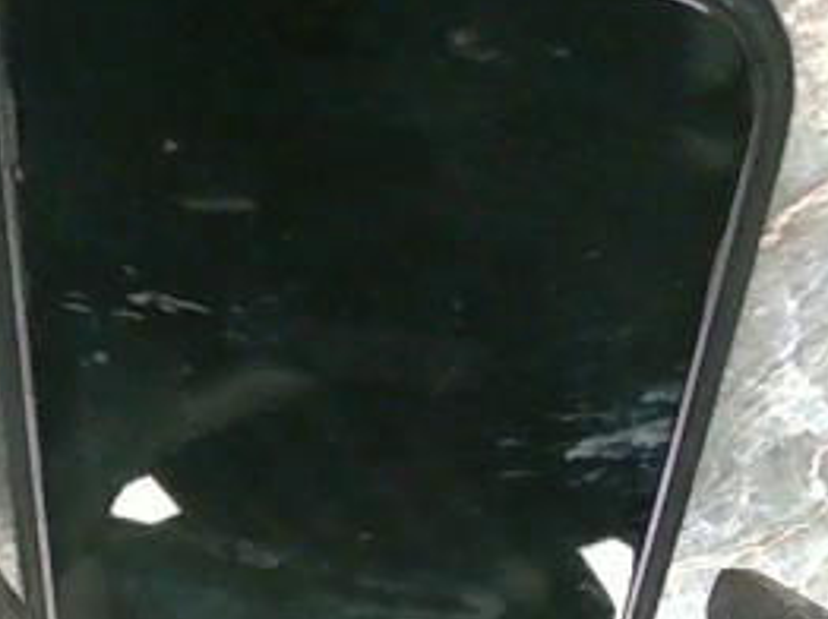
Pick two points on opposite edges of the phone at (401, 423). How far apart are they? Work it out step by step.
Real size ≈ 7.7 cm
Edge pixels: (4, 385), (696, 452)
Size in pixels = sqrt((696 - 4)^2 + (452 - 385)^2) = 695 px
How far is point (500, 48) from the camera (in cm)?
11.3
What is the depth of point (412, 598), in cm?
15.0
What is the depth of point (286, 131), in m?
0.12
